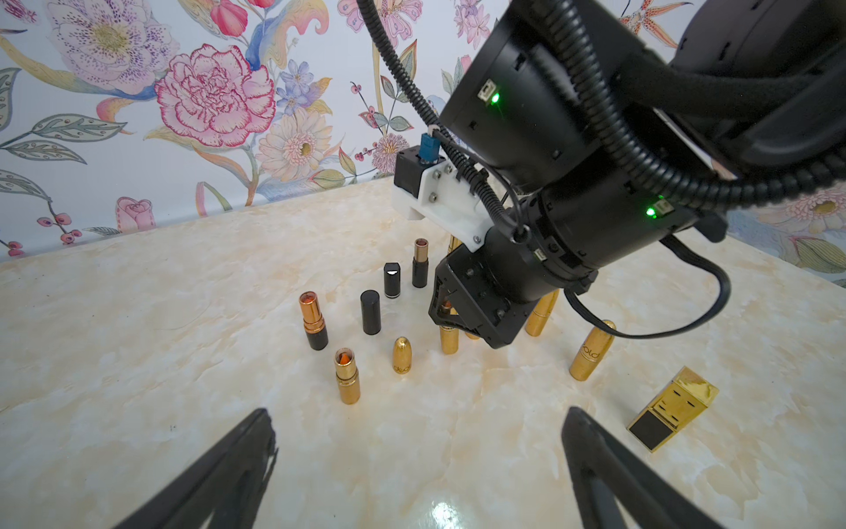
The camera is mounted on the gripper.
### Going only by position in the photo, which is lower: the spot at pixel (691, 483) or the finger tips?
The spot at pixel (691, 483)

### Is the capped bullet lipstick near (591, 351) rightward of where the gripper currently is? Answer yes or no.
Yes

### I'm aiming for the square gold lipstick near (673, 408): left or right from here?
Right

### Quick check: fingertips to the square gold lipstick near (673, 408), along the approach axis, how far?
~9.3 centimetres

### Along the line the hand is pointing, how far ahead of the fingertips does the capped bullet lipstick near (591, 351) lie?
~14.7 centimetres

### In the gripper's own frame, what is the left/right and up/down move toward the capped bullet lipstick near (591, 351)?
16.0 centimetres to the right, 10.9 centimetres down

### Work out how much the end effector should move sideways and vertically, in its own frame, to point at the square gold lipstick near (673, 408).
19.7 centimetres to the right, 11.3 centimetres down

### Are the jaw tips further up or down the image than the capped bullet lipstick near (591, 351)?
Down

